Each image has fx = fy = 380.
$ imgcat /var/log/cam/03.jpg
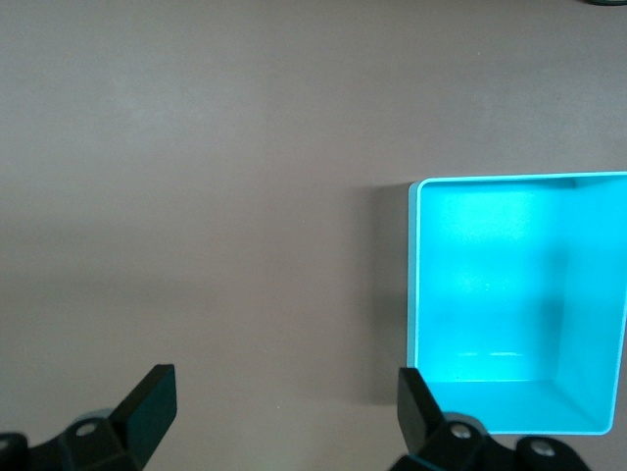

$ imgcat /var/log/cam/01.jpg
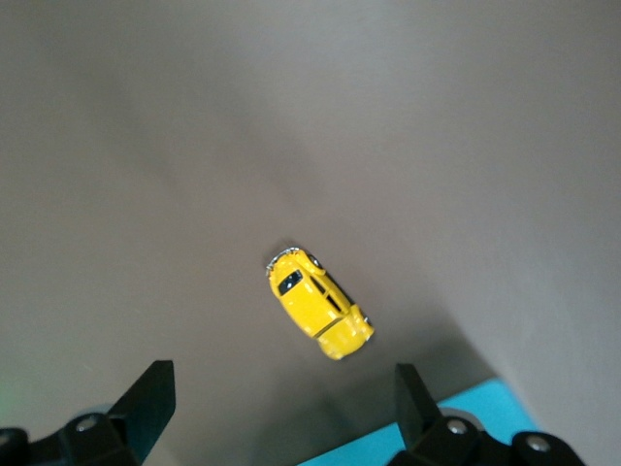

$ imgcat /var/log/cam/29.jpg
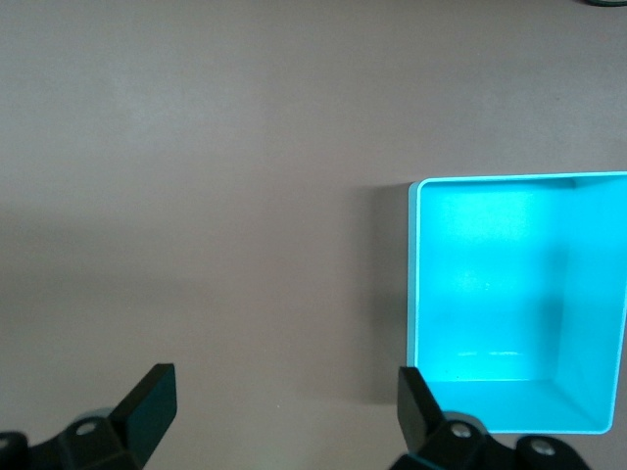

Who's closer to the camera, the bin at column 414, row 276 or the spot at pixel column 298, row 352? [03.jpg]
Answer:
the bin at column 414, row 276
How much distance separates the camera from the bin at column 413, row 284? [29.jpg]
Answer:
approx. 0.467 meters
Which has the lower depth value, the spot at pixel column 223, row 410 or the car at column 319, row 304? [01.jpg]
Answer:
the car at column 319, row 304
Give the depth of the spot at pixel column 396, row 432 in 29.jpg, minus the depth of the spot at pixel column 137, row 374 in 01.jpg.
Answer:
0.197 meters
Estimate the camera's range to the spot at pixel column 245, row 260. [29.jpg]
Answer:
approx. 0.549 meters
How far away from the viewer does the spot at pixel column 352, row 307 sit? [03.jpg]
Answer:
approx. 0.553 meters
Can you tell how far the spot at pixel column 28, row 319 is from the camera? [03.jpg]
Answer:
approx. 0.583 meters
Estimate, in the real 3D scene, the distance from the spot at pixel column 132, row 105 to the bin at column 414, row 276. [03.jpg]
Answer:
approx. 0.436 meters
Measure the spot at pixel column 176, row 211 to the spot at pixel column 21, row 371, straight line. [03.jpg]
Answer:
approx. 0.376 meters
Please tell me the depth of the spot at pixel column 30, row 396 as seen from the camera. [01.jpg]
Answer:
approx. 0.422 meters
